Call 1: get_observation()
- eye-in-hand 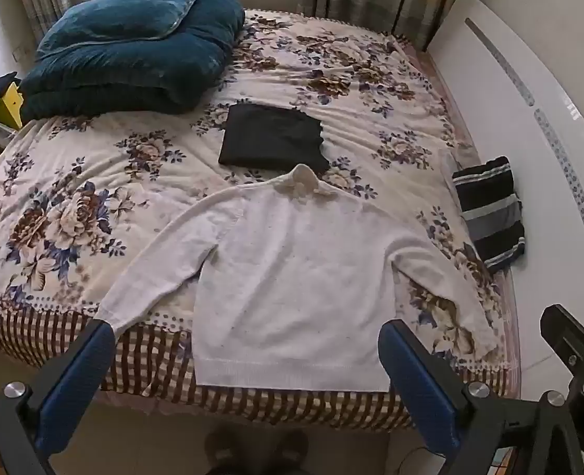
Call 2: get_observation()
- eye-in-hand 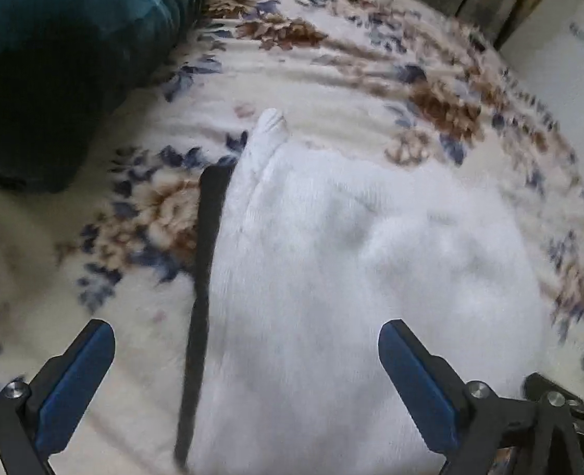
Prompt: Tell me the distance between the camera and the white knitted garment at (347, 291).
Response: Around 178 mm.

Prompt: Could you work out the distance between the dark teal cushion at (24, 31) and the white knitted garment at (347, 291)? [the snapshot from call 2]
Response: Around 267 mm.

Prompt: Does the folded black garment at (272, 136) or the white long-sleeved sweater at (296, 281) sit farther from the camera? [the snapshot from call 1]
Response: The folded black garment.

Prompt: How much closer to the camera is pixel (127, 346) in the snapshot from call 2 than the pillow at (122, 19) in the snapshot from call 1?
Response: 647 mm.

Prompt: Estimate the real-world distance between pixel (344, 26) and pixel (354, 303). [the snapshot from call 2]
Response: Around 512 mm.

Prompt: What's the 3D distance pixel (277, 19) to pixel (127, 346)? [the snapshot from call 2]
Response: Around 507 mm.

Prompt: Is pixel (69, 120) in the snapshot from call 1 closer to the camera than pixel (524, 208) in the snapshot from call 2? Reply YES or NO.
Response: NO.

